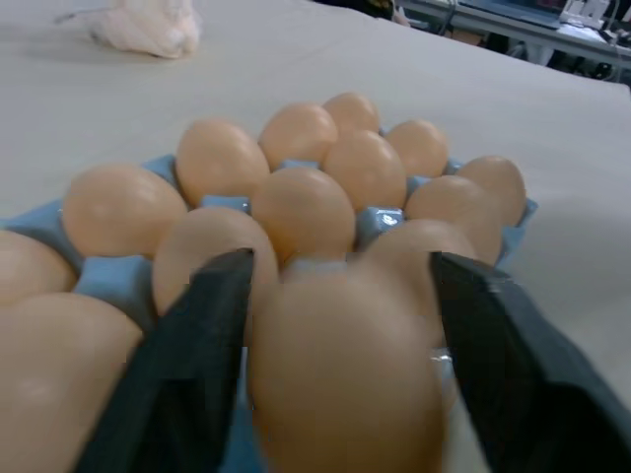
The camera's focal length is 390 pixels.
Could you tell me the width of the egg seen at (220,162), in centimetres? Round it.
4 centimetres
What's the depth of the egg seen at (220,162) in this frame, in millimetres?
151 millimetres
